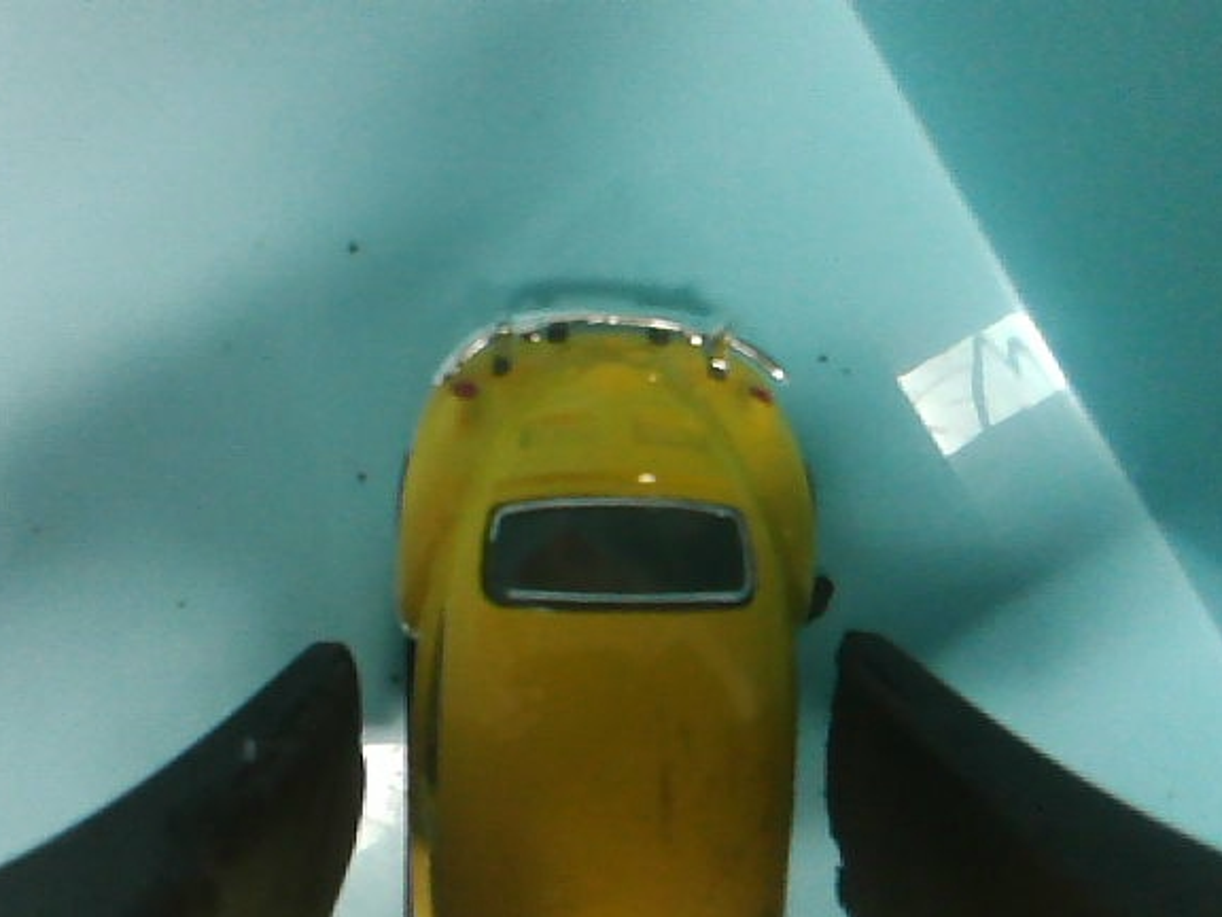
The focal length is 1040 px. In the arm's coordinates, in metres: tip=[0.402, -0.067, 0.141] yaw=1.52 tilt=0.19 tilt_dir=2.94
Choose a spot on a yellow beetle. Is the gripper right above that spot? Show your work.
Yellow beetle: pixel (605, 678)
Where the gripper would land: (585, 764)
Error right in the image ≈ 0.000 m
Error up in the image ≈ 0.017 m
Image right, in the arm's axes = (cos(yaw), sin(yaw)) = (cos(1.52), sin(1.52)) = (0.051, 0.999)
Image up, in the arm's axes = (-sin(yaw), cos(yaw)) = (-0.999, 0.051)
Move = error right × image right + error up × image up = 0.000 × (0.051, 0.999) + 0.017 × (-0.999, 0.051) = (-0.017, 0.001) m
New position = tip + move = (0.402, -0.067) + (-0.017, 0.001) = (0.385, -0.066) m
Length of the move = √((-0.017)² + 0.001²) = 0.017 m
Lined up (within 0.02 m)? 0.017 < 0.02, so yes
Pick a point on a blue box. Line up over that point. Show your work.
Blue box: pixel (164, 236)
Where the gripper would land: (585, 764)
Error right in the image ≈ -0.049 m
Error up in the image ≈ 0.057 m
Image right, in the arm's axes = (cos(yaw), sin(yaw)) = (cos(1.52), sin(1.52)) = (0.051, 0.999)
Image up, in the arm's axes = (-sin(yaw), cos(yaw)) = (-0.999, 0.051)
Move = error right × image right + error up × image up = -0.049 × (0.051, 0.999) + 0.057 × (-0.999, 0.051) = (-0.059, -0.046) m
New position = tip + move = (0.402, -0.067) + (-0.059, -0.046) = (0.343, -0.113) m
Length of the move = √((-0.059)² + (-0.046)²) = 0.075 m
Lined up before the move (within 0.02 m)? 0.075 ≥ 0.02, so no
